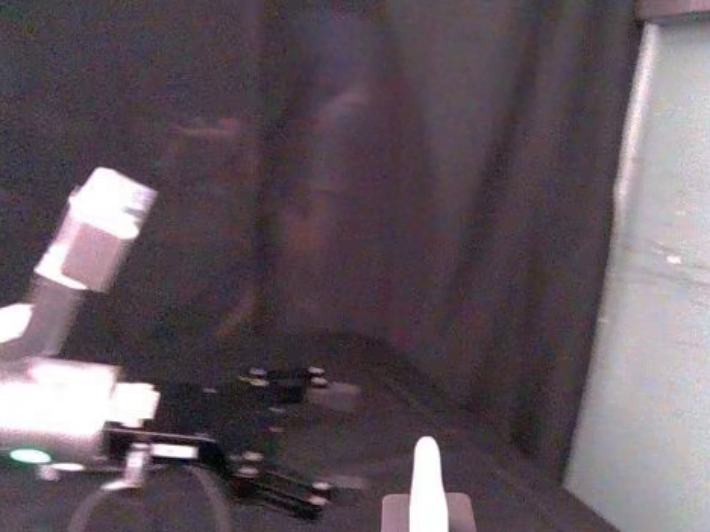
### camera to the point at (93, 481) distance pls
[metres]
0.487m

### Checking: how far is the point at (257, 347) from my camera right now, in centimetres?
82.8cm

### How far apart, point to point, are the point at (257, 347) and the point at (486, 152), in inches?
16.6in

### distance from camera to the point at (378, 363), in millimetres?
812mm

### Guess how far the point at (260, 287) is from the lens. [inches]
33.8in

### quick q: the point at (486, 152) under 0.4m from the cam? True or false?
false

